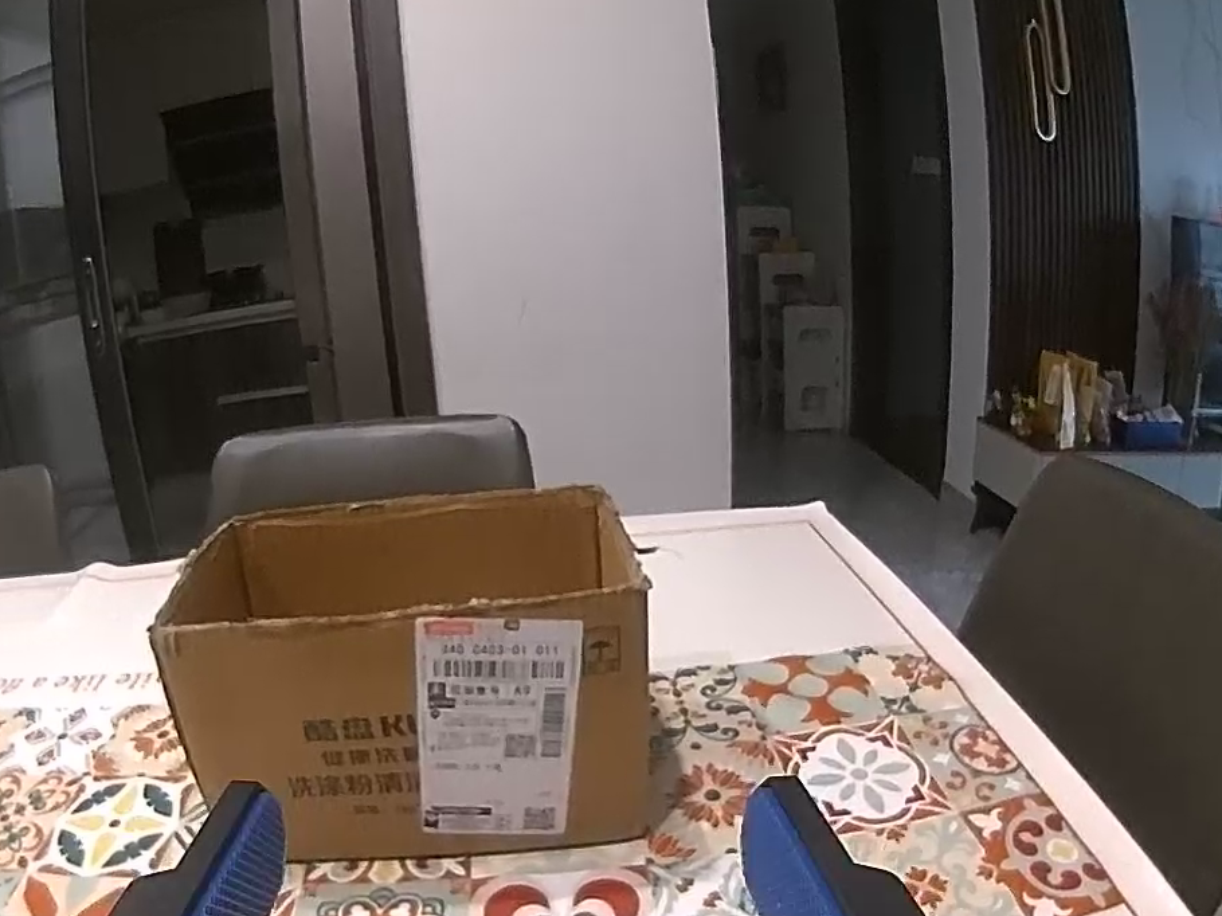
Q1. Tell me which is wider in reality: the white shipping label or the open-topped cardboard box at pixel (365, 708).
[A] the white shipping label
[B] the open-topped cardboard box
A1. B

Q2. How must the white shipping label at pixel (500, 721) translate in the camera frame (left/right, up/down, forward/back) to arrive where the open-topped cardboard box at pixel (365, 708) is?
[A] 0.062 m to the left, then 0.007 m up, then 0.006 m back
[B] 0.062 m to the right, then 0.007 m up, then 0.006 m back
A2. A

